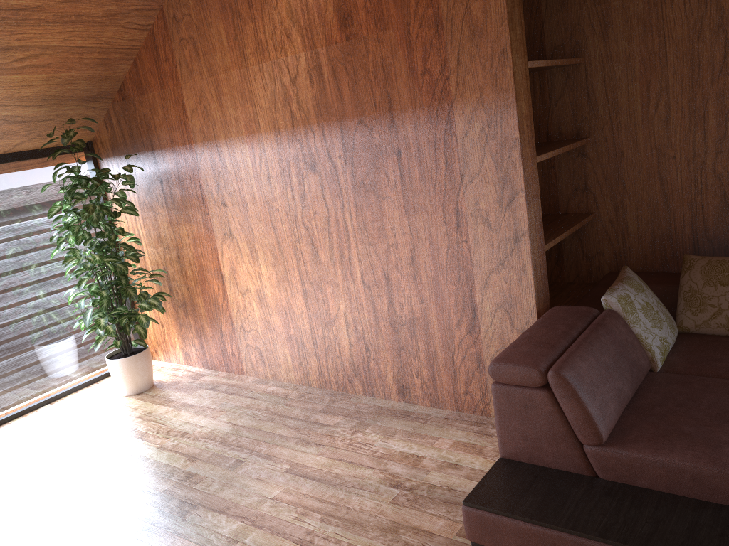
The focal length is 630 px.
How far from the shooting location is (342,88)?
114 inches

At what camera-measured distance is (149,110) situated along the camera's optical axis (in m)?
3.74

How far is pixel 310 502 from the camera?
8.18 ft

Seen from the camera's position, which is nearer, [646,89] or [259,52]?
[646,89]

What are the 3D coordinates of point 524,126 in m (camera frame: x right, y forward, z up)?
(0.59, 2.49, 0.59)

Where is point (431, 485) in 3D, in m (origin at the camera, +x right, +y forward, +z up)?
(0.22, 2.48, -0.82)

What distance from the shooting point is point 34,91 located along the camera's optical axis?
11.2 ft

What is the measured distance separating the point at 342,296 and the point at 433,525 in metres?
1.34

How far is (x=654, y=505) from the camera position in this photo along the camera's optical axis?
1.87 meters

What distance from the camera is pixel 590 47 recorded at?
9.86 feet

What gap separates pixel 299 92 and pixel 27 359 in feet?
7.99

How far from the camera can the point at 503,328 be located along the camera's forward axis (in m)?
2.75

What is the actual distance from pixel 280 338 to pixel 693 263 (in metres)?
2.17

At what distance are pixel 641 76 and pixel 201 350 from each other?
9.90 feet

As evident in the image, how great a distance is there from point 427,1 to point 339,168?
0.86 m

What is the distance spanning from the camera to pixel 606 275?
3.19 meters

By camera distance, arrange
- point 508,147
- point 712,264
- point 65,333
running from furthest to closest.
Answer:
point 65,333 > point 712,264 > point 508,147

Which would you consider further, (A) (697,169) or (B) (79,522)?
(A) (697,169)

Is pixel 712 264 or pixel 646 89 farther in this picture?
pixel 646 89

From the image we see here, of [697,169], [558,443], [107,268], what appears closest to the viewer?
[558,443]

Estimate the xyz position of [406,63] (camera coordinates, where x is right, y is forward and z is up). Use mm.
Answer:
(135, 2654, 897)

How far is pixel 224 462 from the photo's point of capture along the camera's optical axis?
2.91m

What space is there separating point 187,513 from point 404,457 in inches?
36.0
